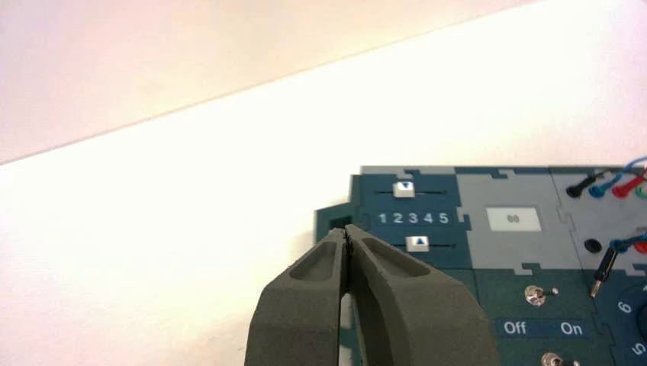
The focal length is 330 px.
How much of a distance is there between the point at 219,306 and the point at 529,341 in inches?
12.39

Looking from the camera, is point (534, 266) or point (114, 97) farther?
point (114, 97)

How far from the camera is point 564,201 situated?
34.2 centimetres

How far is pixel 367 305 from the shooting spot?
111 mm

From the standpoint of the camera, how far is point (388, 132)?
1.626 feet

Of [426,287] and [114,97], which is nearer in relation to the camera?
[426,287]

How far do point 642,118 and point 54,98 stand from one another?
2.753 ft

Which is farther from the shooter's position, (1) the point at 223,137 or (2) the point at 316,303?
(1) the point at 223,137

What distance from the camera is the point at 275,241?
420 millimetres

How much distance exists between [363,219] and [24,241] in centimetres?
45.0

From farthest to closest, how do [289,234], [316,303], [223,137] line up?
[223,137] → [289,234] → [316,303]

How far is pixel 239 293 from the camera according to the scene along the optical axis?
39.1 centimetres

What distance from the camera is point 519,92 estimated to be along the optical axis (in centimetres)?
52.3

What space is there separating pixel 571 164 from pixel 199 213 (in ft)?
1.694

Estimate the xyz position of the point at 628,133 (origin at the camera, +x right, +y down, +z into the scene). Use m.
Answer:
(0.445, -0.074, 0.477)

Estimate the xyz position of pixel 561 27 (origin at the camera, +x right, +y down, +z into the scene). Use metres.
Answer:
(0.434, -0.287, 0.596)

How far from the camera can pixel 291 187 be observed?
457mm

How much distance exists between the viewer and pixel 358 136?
19.48 inches

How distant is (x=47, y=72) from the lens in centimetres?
41.1

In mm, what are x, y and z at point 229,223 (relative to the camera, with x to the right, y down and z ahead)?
(-123, 52, 434)

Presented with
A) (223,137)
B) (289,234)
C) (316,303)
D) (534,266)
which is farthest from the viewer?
(223,137)

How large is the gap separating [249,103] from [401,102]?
245 millimetres

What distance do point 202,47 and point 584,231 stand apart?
503mm
